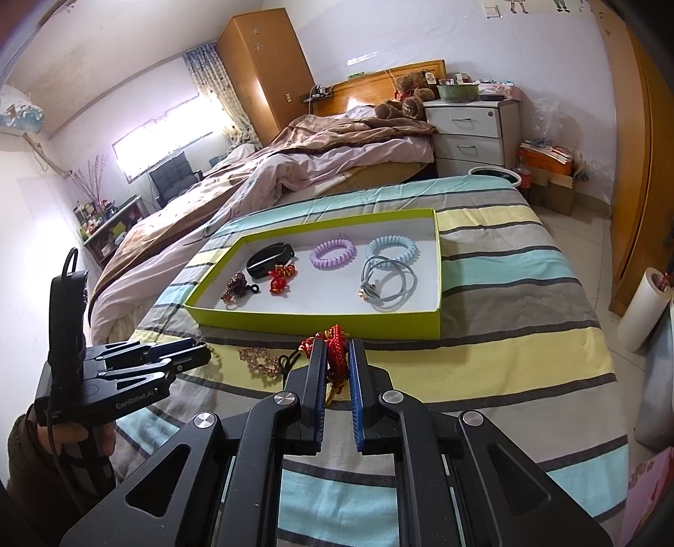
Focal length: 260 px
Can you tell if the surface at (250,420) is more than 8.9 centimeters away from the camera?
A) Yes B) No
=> B)
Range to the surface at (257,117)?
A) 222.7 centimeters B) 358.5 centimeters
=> A)
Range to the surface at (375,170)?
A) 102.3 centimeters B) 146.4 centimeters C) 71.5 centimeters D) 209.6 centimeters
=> A)
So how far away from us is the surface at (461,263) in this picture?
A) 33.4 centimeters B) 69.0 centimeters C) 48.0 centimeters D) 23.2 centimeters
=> D)
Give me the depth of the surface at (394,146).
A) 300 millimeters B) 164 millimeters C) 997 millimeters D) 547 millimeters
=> C)
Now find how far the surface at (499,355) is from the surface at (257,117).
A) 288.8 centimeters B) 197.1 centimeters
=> A)
